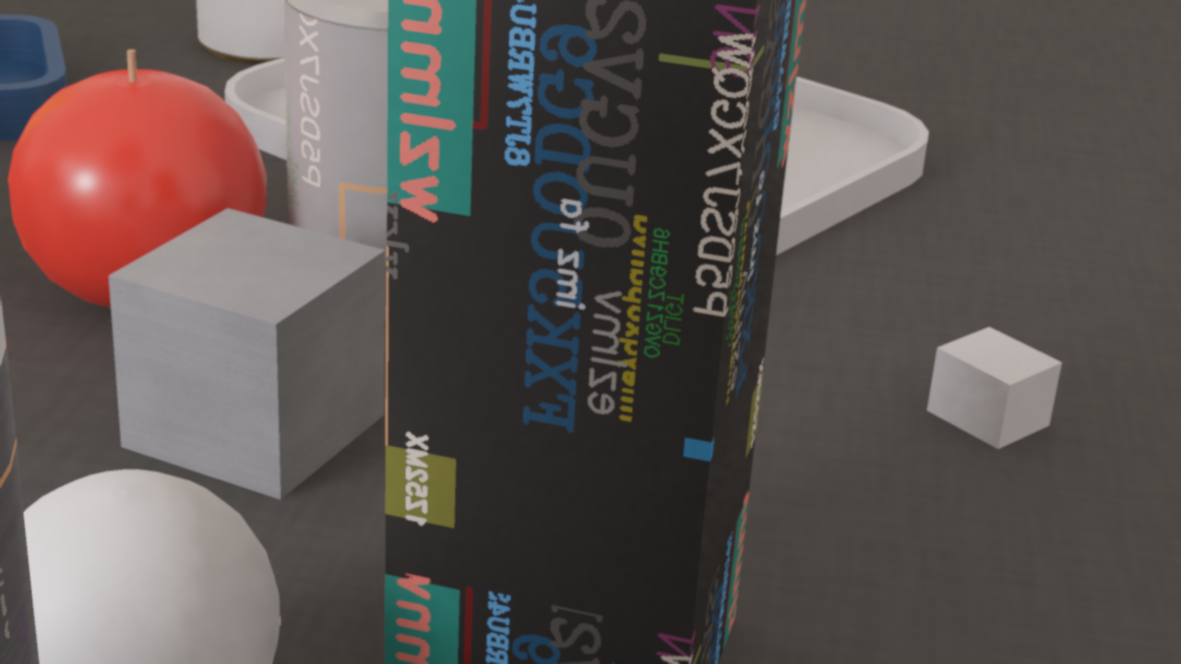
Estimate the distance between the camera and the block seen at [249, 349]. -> About 49.4 centimeters
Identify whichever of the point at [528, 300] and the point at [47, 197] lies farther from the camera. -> The point at [47, 197]
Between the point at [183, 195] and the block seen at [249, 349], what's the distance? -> About 9.6 centimeters
